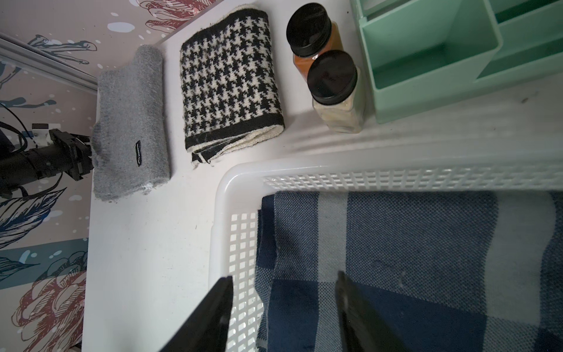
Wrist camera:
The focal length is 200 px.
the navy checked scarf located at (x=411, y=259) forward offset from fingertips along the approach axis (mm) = 72
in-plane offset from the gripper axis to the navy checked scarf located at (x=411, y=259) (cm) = right 12, down 6
